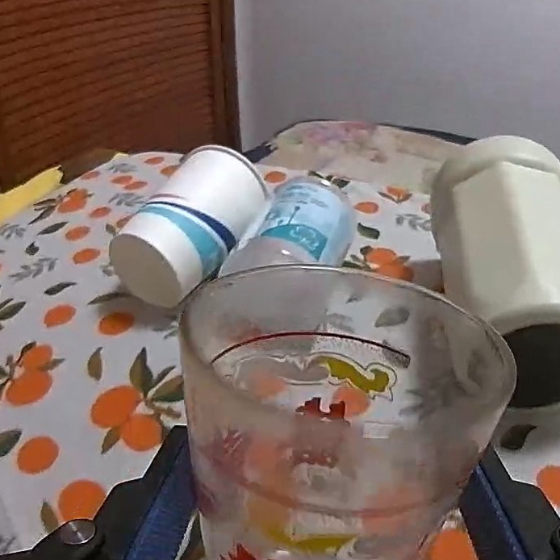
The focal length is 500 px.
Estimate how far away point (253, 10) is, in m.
2.014
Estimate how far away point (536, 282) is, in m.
0.181
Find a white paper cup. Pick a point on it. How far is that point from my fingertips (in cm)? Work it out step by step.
Where the fingertips would meet: at (329, 444), depth ~ 12.9 cm
White paper cup: at (184, 232), depth ~ 25.1 cm
Forward = object depth - fingertip depth = 25.1 - 12.9 = 12.2 cm
Right of the fingertips ~ -7.5 cm
Down from the fingertips ~ -7.6 cm
Straight-line distance = sqrt(forward**2 + right**2 + down**2) = sqrt(12.2**2 + (-7.5)**2 + (-7.6)**2) = 16.2 cm
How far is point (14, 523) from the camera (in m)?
0.158
